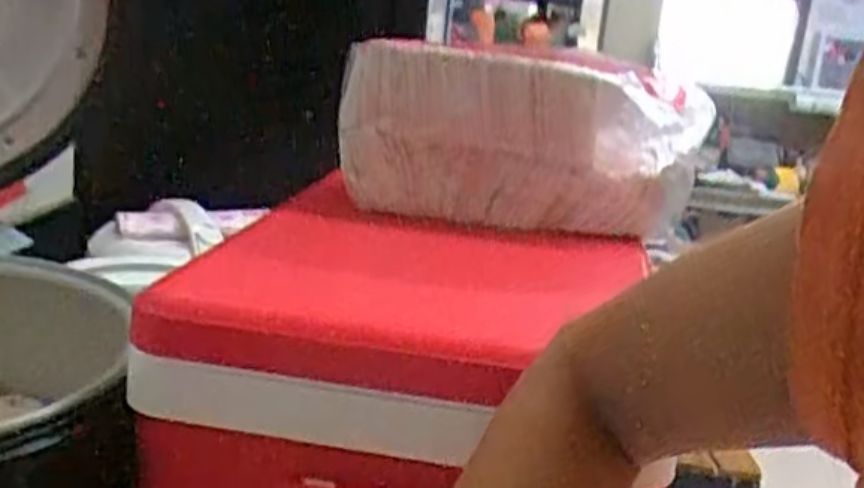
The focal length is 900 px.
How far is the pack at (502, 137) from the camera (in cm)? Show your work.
Endpoints: (337, 122), (699, 149)
Actual size ≈ 31.1 cm
Apparent size = sqrt((699 - 337)^2 + (149 - 122)^2) = 363 px
Distance from the camera = focal length * actual size / apparent size = 900 * 31.1 / 363 = 77.1 cm
